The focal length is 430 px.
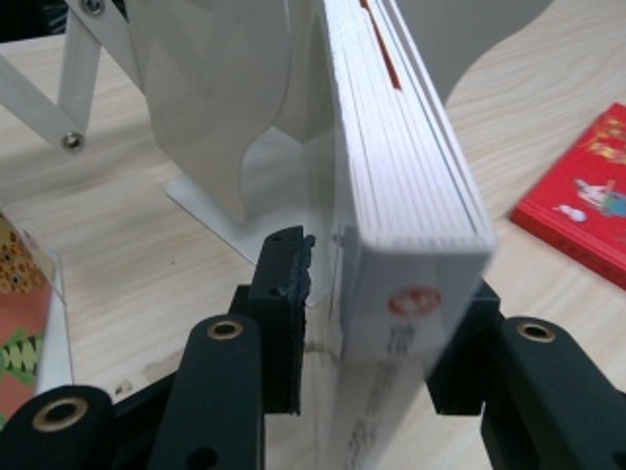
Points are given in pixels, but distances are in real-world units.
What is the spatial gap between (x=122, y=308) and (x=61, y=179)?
0.10 meters

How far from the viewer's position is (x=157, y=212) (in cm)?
22.2

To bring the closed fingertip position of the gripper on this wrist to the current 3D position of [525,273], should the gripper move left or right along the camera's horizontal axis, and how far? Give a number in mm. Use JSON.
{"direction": "right", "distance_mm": 97}

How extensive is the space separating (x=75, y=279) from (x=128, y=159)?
0.09 meters

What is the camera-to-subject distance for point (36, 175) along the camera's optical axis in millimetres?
234

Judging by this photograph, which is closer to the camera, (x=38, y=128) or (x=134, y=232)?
(x=38, y=128)

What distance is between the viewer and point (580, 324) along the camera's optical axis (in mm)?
196

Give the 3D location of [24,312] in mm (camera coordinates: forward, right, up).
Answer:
(157, -107, -29)

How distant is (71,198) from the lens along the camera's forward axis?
0.22 meters

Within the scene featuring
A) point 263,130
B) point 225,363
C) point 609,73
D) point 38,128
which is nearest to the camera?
point 225,363

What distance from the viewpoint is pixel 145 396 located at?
67 mm

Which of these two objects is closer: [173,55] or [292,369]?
[292,369]

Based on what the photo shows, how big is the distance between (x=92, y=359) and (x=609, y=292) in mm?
240

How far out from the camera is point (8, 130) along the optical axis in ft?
0.85

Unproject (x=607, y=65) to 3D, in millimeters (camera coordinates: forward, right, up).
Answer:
(395, 278, 160)

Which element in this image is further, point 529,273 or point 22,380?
point 529,273

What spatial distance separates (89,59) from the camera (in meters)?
0.18

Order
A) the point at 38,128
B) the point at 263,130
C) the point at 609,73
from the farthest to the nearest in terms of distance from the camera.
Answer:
the point at 609,73 > the point at 38,128 > the point at 263,130

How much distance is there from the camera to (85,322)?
0.18 meters

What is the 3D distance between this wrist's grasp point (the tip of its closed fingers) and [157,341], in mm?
103

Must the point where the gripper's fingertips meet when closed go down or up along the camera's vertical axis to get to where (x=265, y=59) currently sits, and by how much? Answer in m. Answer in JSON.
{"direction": "up", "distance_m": 0.060}

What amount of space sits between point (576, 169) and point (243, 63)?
0.730ft

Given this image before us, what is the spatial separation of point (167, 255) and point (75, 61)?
9.1 cm

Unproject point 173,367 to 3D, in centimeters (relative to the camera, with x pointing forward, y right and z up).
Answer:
(16.8, -5.5, -5.2)

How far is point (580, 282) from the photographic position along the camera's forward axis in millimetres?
212

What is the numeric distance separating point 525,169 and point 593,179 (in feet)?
0.13

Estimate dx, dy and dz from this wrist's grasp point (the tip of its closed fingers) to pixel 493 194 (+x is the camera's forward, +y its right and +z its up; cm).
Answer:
(14.0, 9.8, 3.2)
